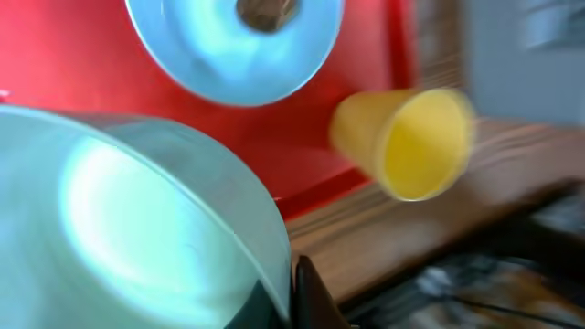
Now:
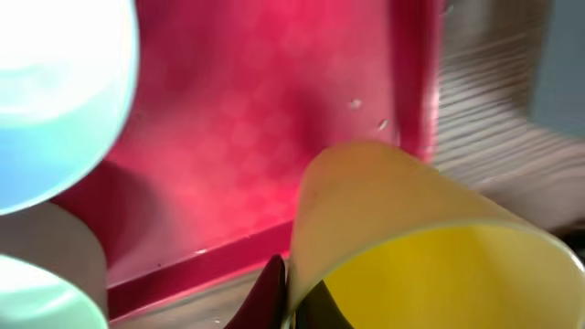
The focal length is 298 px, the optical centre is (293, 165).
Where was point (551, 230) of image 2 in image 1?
[509, 206]
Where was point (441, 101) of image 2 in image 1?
hidden
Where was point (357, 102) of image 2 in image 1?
hidden
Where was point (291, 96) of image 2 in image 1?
[343, 90]
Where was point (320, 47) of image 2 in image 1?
[359, 63]
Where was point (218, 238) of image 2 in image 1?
[295, 188]
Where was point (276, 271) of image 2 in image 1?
on the gripper
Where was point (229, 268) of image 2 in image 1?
[305, 204]
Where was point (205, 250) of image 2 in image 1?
[286, 197]
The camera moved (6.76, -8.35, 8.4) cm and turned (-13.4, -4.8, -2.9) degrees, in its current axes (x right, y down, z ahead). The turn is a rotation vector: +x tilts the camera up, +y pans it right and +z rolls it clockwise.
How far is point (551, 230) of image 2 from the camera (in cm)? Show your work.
In image 1: (509, 206)
Lens distortion: small
Corrected for the turn = (509, 206) rotated by (13.4, 4.8, 2.9) degrees = (547, 149)
Disparity in y = 149 - 230 = -81 px
Pixels from centre = 149 - 165 = -16 px
Depth = (focal length * move down - pixels from centre * move ahead) / disparity = (298 * (-8.35) - (-16) * 8.4) / (-81) = (-2488.3 - (-134.4)) / (-81) = -2353.9 / (-81) = 29.1 cm
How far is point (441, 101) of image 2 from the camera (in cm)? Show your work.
In image 1: hidden, so can't triangulate
Depth by eye: about 16.6 cm
